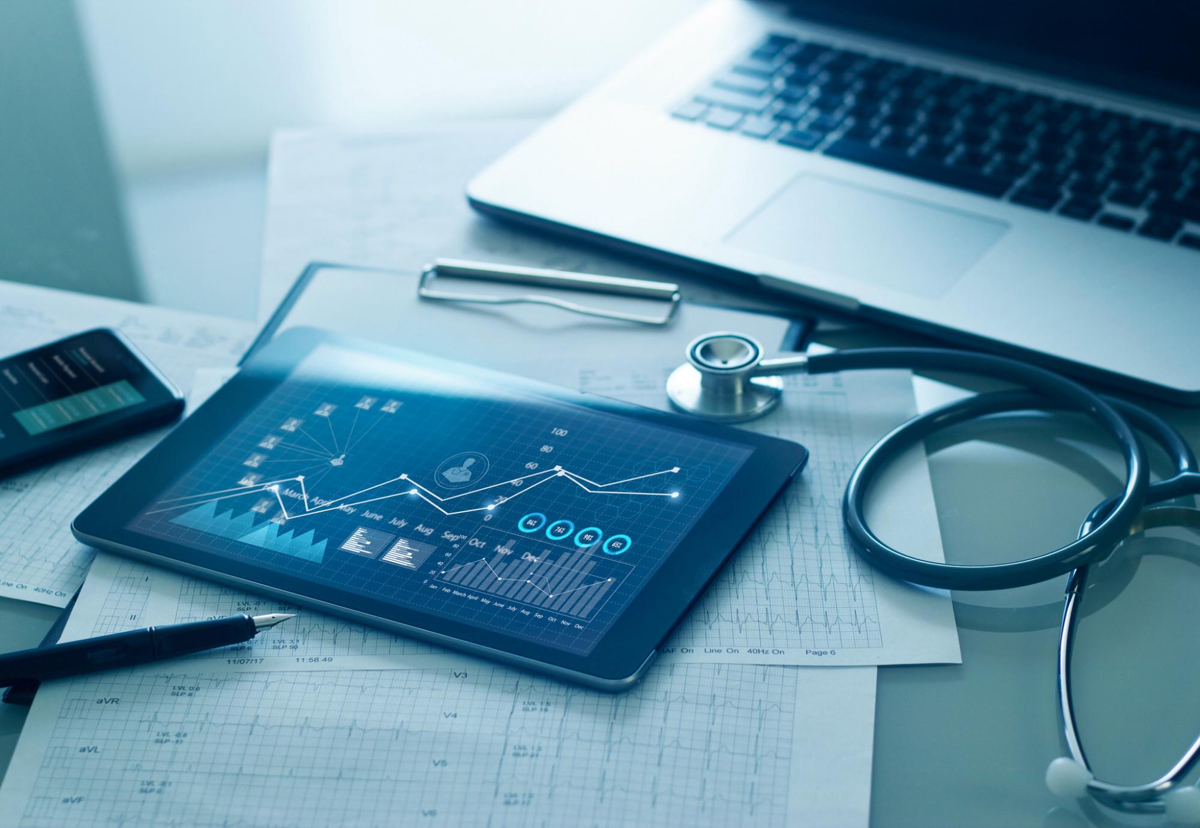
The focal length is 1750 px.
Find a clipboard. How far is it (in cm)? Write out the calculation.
Position in the image: (497, 324)
Opposite edges: (276, 309), (804, 343)
Apparent size = sqrt((804 - 276)^2 + (343 - 309)^2) = 529 px
Real size: about 23.9 cm
Distance = focal length * real size / apparent size = 1750 * 23.9 / 529 = 79.1 cm
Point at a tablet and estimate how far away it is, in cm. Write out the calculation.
Position in the image: (450, 503)
Opposite edges: (126, 473), (744, 533)
Apparent size = sqrt((744 - 126)^2 + (533 - 473)^2) = 621 px
Real size: about 24.1 cm
Distance = focal length * real size / apparent size = 1750 * 24.1 / 621 = 67.9 cm
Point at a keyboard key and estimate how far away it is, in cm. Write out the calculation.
Position in the image: (918, 167)
Opposite edges: (827, 147), (1007, 188)
Apparent size = sqrt((1007 - 827)^2 + (188 - 147)^2) = 185 px
Real size: about 8.8 cm
Distance = focal length * real size / apparent size = 1750 * 8.8 / 185 = 83.2 cm
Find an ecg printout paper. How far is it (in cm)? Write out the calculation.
Position in the image: (809, 533)
Opposite edges: (650, 356), (895, 662)
Apparent size = sqrt((895 - 650)^2 + (662 - 356)^2) = 392 px
Real size: about 14.8 cm
Distance = focal length * real size / apparent size = 1750 * 14.8 / 392 = 66.1 cm
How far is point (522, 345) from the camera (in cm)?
78.0
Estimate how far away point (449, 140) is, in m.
0.952
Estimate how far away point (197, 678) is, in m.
0.629
